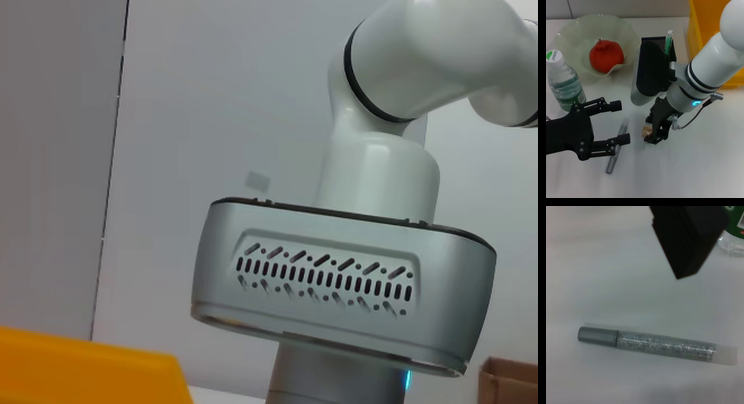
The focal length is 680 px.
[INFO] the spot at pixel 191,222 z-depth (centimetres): 88.6
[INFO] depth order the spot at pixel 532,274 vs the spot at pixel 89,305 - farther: spot at pixel 532,274
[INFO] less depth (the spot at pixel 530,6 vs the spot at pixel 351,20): spot at pixel 351,20
